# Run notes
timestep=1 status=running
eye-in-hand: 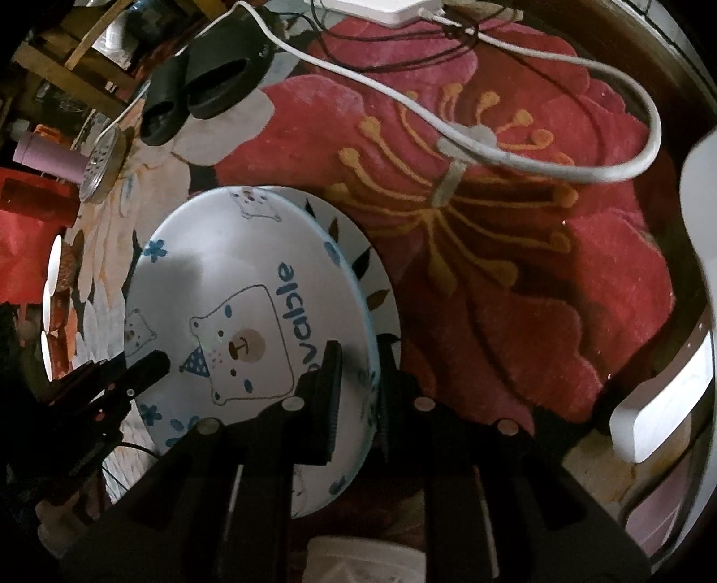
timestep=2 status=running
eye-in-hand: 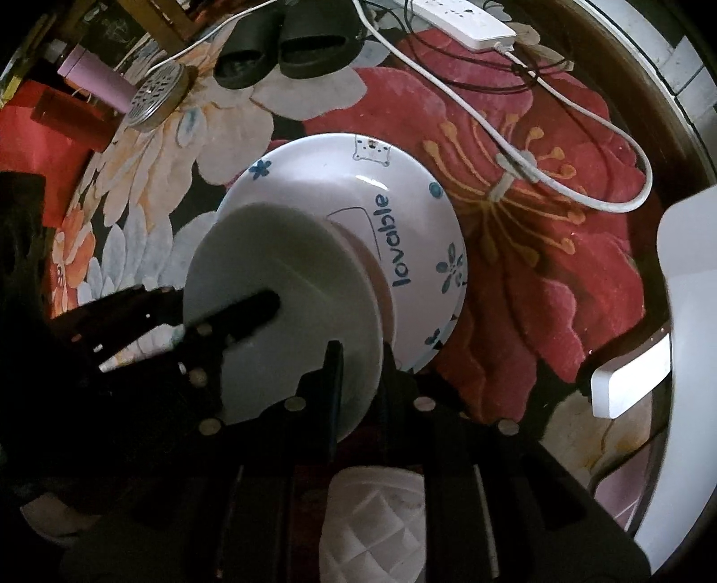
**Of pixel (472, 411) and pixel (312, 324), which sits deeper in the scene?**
pixel (472, 411)

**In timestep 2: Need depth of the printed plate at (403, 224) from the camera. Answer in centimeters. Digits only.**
20.0

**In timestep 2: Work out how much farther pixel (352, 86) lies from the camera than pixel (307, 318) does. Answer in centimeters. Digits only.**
12.0

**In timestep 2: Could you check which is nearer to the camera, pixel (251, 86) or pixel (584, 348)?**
pixel (584, 348)

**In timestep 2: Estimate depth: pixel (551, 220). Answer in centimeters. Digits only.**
20.5

